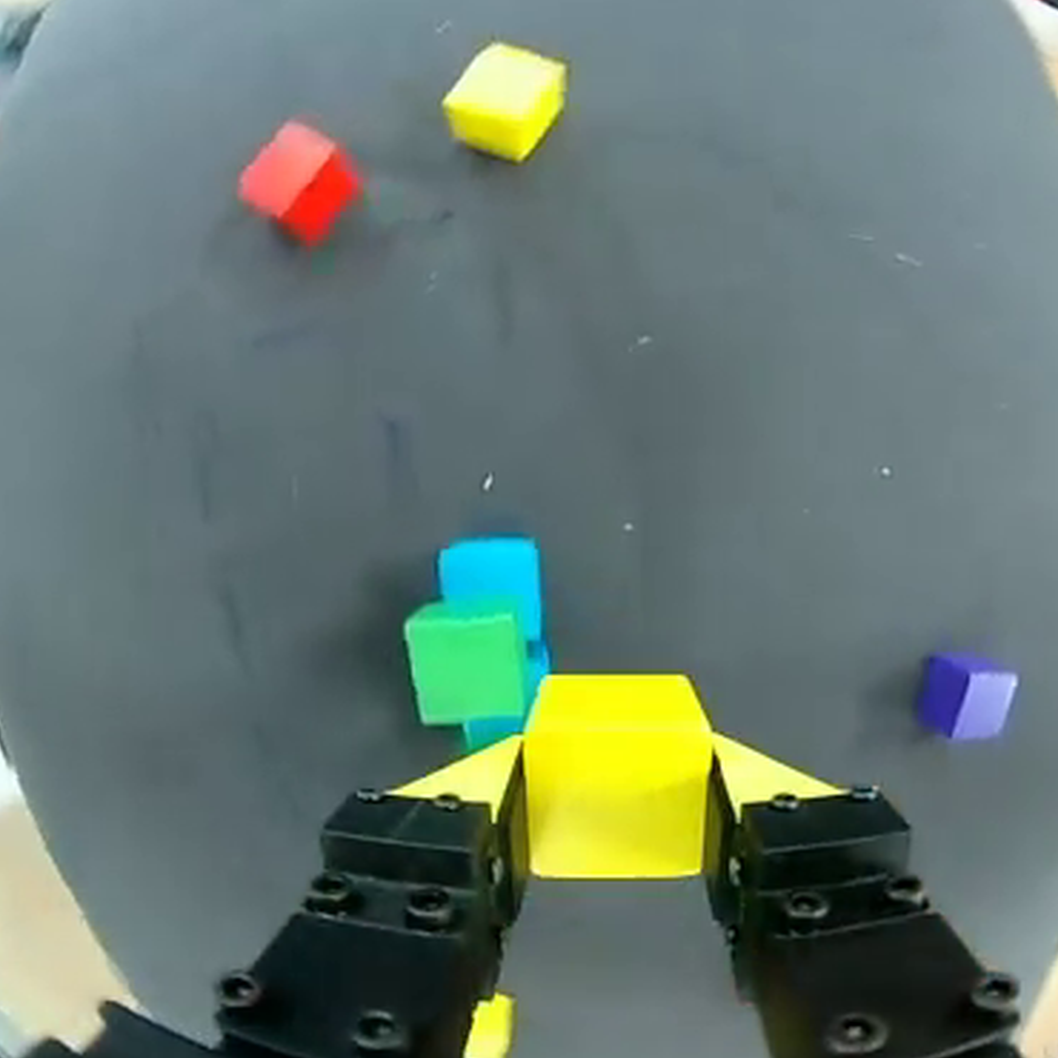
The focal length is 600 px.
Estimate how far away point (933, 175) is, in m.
0.22
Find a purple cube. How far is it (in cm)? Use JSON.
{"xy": [965, 701], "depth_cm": 20.4}
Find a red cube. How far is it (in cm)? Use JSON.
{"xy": [304, 181], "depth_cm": 17.0}
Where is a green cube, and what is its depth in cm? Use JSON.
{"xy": [461, 644], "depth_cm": 15.5}
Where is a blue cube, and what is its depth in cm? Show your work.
Location: (481, 567)
Endpoints: (441, 589), (539, 589)
Span in pixels = 539 - 441 = 98 px
Physical span ~ 3.1 cm
Depth = focal length * physical span / span in pixels = 600 * 3.1 / 98 = 19.0 cm
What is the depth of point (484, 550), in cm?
18.6
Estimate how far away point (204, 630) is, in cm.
20.5
